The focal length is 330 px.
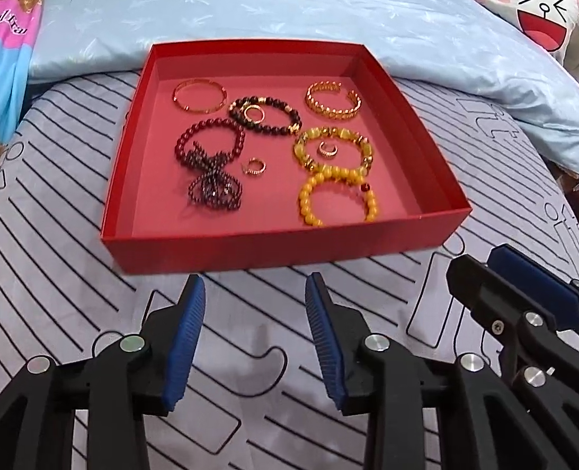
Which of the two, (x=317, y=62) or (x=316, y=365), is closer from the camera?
(x=316, y=365)

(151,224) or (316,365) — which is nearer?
(316,365)

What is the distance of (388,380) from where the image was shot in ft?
0.226

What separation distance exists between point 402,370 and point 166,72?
1.164ft

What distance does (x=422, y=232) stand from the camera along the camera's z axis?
21.4 centimetres

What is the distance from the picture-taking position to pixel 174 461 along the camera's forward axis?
0.483ft

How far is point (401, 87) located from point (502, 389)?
1.266 ft

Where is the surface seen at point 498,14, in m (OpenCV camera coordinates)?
(0.697, -0.657, 0.697)

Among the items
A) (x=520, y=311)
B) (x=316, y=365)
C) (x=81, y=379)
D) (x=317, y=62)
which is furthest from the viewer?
(x=317, y=62)

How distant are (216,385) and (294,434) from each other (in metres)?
0.055

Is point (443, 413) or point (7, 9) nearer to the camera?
point (443, 413)

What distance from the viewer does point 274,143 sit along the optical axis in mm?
283

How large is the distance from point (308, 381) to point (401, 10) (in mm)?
604

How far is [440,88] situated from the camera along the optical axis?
0.384 meters

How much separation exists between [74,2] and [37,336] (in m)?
0.550

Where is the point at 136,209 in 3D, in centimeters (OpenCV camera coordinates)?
(-11.6, -1.8, 22.7)

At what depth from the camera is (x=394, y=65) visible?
1.147 ft

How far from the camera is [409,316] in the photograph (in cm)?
21.3

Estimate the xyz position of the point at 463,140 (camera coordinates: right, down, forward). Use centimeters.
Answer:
(20.4, -10.2, 32.8)

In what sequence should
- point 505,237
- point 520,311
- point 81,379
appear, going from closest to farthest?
point 81,379, point 520,311, point 505,237

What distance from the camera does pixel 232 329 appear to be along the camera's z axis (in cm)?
19.5

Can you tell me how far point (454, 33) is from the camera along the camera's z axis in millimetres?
463

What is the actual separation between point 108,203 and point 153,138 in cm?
11.8
